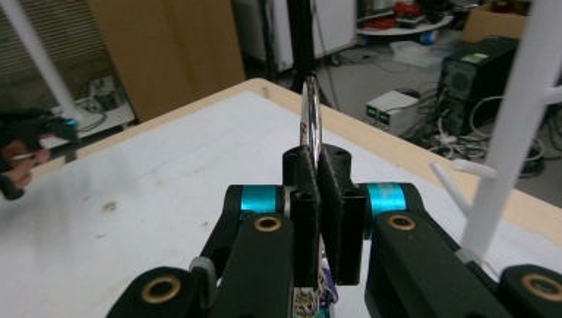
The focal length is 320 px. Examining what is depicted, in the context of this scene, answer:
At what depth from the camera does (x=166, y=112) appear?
195.6 cm

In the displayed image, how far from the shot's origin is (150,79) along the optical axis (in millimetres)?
1836

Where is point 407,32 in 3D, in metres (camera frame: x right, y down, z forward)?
(1.014, -1.009, 2.543)

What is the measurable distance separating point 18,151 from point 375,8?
117.61 inches

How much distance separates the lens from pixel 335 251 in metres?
0.08

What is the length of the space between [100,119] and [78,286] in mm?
1863

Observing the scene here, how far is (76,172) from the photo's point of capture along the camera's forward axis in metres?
0.53

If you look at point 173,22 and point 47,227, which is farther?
point 173,22

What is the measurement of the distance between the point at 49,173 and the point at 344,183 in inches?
23.96

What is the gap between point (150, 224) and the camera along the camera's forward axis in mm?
403

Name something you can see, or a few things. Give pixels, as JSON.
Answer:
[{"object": "narrow bright band", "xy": [309, 120]}]

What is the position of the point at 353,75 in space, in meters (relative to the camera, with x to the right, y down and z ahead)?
(0.525, -0.605, 2.308)

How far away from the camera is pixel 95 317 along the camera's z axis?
30.8 cm

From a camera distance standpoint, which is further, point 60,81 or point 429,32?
point 429,32

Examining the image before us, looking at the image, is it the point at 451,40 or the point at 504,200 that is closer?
the point at 504,200

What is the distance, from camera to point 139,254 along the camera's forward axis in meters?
0.36

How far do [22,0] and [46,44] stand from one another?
0.25m

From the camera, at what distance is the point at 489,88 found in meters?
1.46
